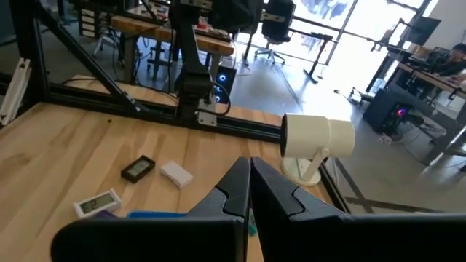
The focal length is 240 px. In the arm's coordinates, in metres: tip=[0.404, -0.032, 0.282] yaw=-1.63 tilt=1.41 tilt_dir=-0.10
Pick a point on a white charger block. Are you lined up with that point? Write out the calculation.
White charger block: pixel (180, 177)
Where the gripper would land, going straight down: below the image
Gap right in the image ≈ -0.060 m
Gap up in the image ≈ 0.289 m
Image right, in the arm's axes = (cos(yaw), sin(yaw)) = (cos(-1.63), sin(-1.63)) = (-0.059, -0.998)
Image up, in the arm's axes = (-sin(yaw), cos(yaw)) = (0.998, -0.059)
Move = gap right × image right + gap up × image up = -0.060 × (-0.059, -0.998) + 0.289 × (0.998, -0.059) = (0.292, 0.043) m
Target = tip + move = (0.404, -0.032) + (0.292, 0.043) = (0.696, 0.011) m
Length of the move = √(0.292² + 0.043²) = 0.295 m
Lined up (within 0.02 m)? 0.295 ≥ 0.02, so no
